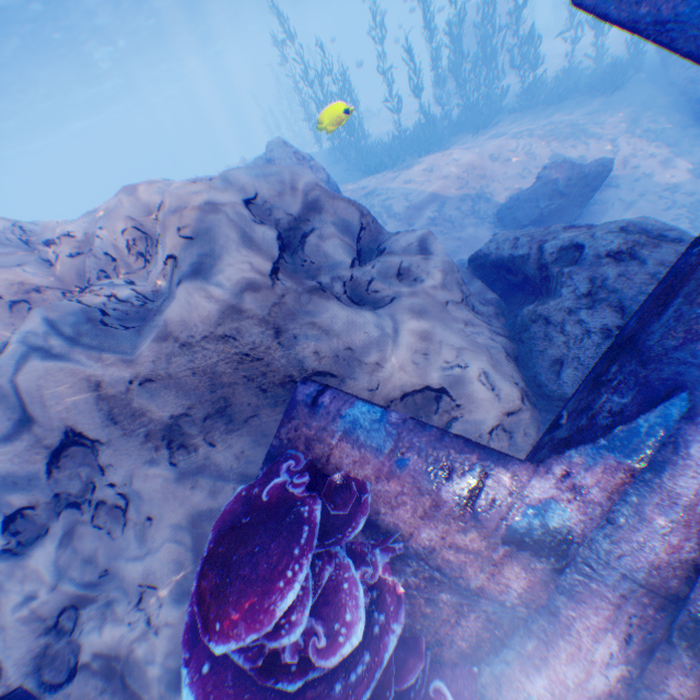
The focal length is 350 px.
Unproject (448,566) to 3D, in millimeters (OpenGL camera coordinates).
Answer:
(701, -1530, -2479)

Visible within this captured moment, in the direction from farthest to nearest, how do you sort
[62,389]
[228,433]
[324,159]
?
1. [324,159]
2. [228,433]
3. [62,389]

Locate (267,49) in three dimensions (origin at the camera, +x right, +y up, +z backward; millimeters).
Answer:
(-14871, 54069, -63031)

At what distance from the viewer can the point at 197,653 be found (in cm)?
259

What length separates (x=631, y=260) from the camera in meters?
4.05

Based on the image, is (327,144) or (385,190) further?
(327,144)

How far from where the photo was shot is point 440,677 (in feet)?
7.96

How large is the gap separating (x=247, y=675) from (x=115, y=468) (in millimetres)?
2352

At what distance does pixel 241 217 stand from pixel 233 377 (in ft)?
6.37

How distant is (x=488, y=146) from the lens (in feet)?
41.6

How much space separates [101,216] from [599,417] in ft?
23.0

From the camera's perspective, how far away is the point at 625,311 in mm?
3760

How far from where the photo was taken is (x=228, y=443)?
163 inches

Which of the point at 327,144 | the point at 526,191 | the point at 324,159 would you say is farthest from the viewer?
the point at 327,144

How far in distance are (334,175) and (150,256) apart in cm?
1726

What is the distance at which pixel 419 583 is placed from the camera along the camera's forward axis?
100 inches

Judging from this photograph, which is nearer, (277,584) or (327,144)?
(277,584)

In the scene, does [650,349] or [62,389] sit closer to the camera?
[650,349]

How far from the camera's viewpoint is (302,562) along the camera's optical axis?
2107 mm

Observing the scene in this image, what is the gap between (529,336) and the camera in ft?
15.3

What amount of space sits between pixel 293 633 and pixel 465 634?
4.03 ft

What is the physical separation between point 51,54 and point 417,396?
3526 cm

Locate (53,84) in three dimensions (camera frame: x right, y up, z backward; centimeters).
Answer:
(-2458, 2195, -2897)
